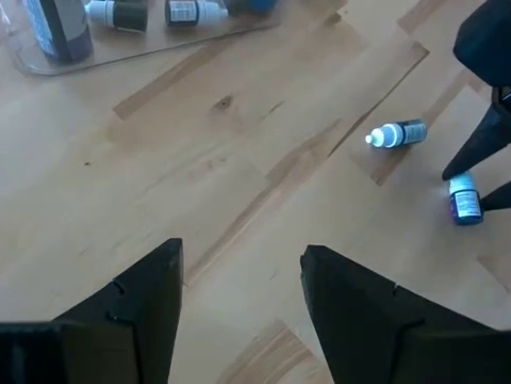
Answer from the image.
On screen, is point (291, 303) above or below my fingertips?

Point (291, 303) appears below the fingertips in the frame.

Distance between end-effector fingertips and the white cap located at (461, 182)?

10.2 in away.

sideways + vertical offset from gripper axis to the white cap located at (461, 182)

Shift 7.5 in to the right and 1.1 in down.

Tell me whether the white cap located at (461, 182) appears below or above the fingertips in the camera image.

In the camera image, the white cap located at (461, 182) is above the fingertips.

